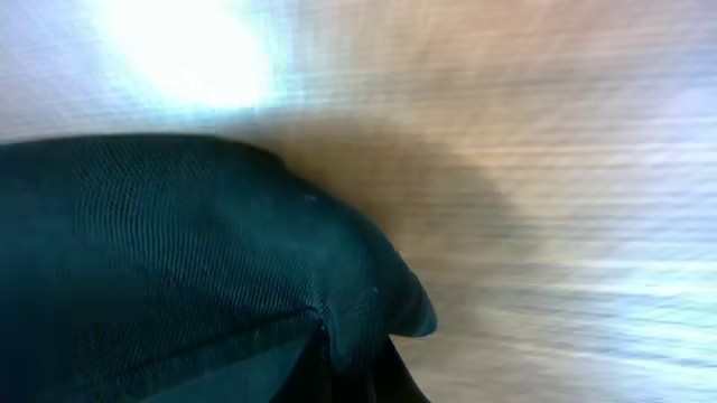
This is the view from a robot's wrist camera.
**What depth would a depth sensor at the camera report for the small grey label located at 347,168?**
no small grey label in view

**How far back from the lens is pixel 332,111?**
0.093 m

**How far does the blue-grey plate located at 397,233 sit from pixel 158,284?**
not in frame

